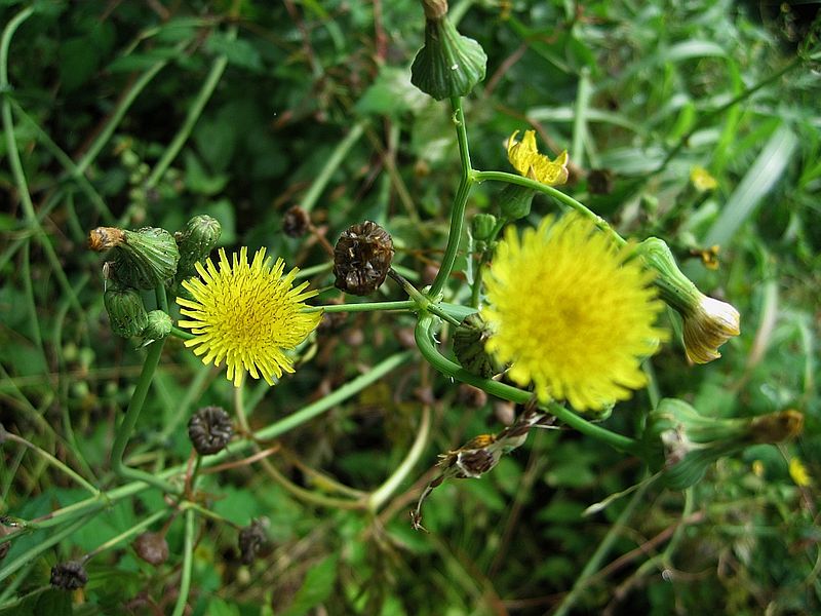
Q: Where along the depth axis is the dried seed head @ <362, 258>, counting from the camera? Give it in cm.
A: ~13.7 cm
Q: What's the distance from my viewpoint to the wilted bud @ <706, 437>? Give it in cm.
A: ~12.9 cm
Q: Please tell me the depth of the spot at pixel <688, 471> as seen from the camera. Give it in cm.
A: ~12.9 cm
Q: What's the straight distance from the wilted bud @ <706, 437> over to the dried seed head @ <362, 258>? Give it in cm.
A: ~5.6 cm
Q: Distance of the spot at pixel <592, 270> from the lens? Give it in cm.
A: ~12.3 cm
